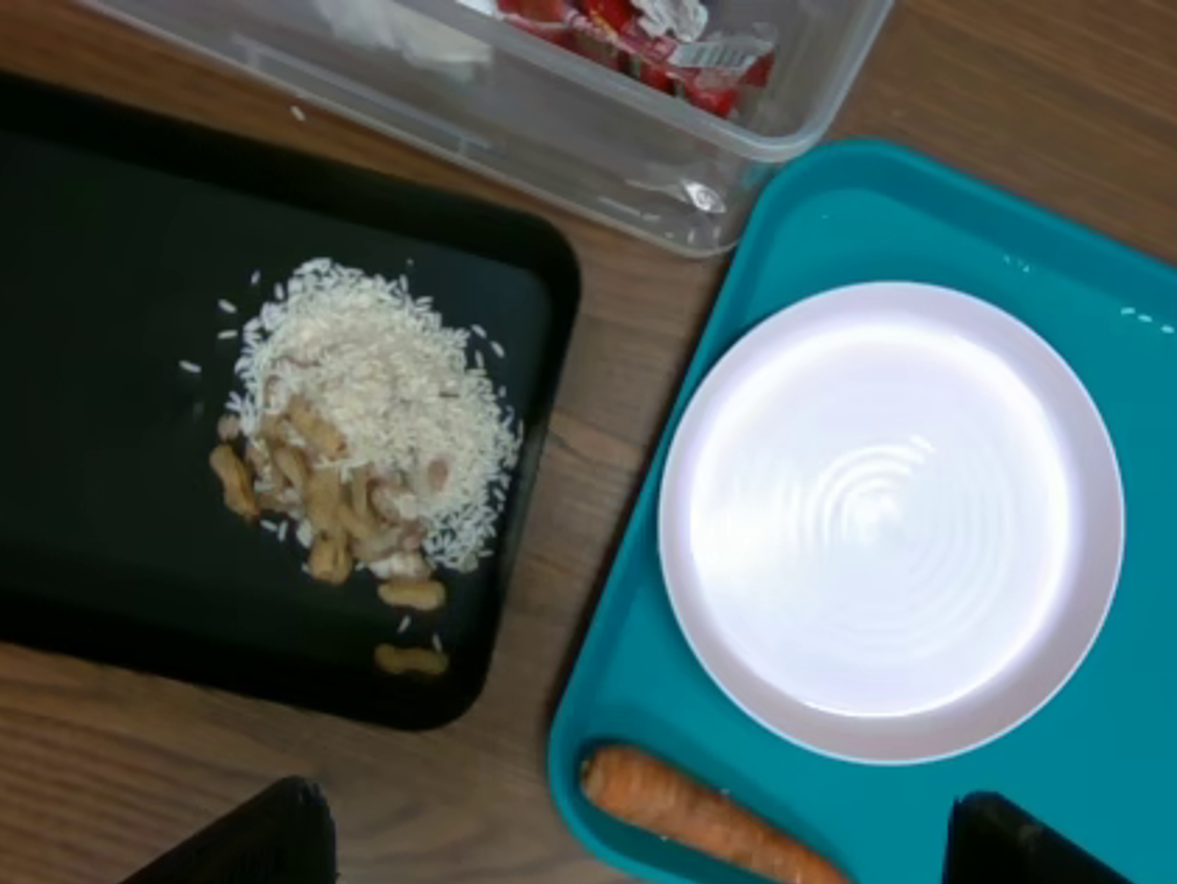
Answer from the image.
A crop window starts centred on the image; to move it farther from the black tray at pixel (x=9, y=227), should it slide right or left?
Right
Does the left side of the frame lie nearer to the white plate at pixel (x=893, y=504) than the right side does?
No
